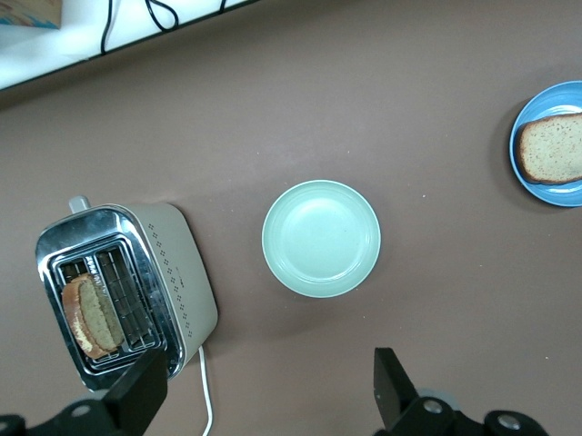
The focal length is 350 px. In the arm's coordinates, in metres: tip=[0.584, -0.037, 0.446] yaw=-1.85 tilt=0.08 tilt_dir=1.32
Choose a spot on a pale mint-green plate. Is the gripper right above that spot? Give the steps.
Pale mint-green plate: at (322, 227)
Going straight down, the gripper lands at: (309, 234)
Offset right in the picture ~ 0.023 m
Offset up in the picture ~ 0.012 m
Picture right, in the arm's axes = (cos(yaw), sin(yaw)) = (cos(-1.85), sin(-1.85)) = (-0.276, -0.961)
Picture up, in the arm's axes = (-sin(yaw), cos(yaw)) = (0.961, -0.276)
Move = offset right * picture right + offset up * picture up = 0.023 * (-0.276, -0.961) + 0.012 * (0.961, -0.276) = (0.005, -0.025) m
New position = tip + move = (0.584, -0.037) + (0.005, -0.025) = (0.589, -0.062) m
Distance to move = sqrt(0.005**2 + (-0.025)**2) = 0.025 m
Lined up (within 0.02 m)? 0.025 >= 0.02, so no
